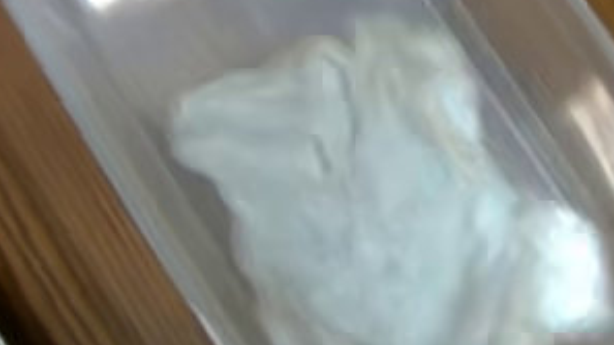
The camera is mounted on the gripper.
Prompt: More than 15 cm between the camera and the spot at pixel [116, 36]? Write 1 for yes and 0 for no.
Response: 1

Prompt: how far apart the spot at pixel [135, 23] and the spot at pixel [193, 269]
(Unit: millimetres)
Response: That's roughly 129 mm.

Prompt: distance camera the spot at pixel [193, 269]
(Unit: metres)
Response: The depth is 0.33 m.

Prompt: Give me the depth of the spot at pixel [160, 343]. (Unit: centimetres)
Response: It's about 33 cm away.

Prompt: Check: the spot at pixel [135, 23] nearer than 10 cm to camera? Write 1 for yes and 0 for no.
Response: 0

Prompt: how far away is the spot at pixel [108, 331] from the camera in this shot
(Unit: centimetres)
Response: Maybe 33 cm.

